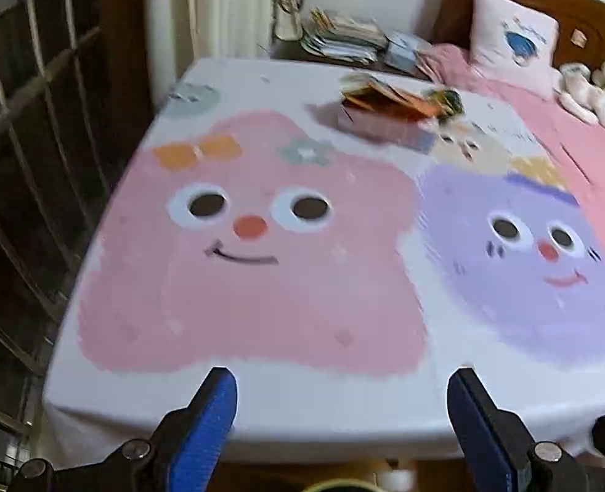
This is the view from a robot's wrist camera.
**How far off is the point at (x=278, y=262) from whoever took this picture?**
14.2 in.

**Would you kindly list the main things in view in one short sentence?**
I can see a table with a cartoon-face cloth, some colourful packets, a pile of papers, a pink bed with a white pillow, a plush toy and two gripper fingers.

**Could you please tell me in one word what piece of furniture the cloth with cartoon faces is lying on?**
Table

**Is it point (x=292, y=45) or point (x=303, y=405) that's closer to the camera?**
Point (x=303, y=405) sits closer.

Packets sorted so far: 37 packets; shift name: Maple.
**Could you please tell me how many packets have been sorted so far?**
So far, 37 packets have been sorted.

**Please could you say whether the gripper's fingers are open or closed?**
They are open.

**Which of the two, point (x=424, y=335) or point (x=441, y=238), is further from the camera?**
Point (x=441, y=238), it's more distant.

